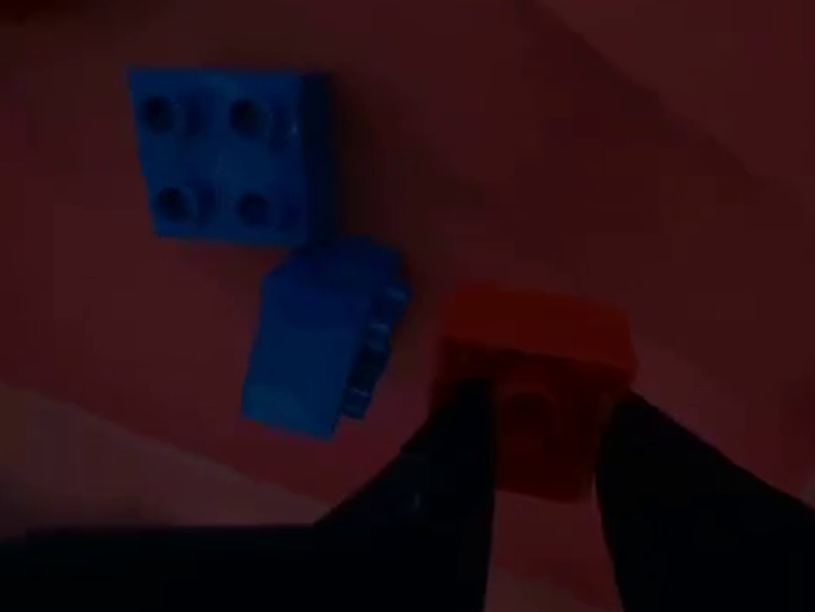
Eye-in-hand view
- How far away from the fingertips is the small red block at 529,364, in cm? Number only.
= 1.6
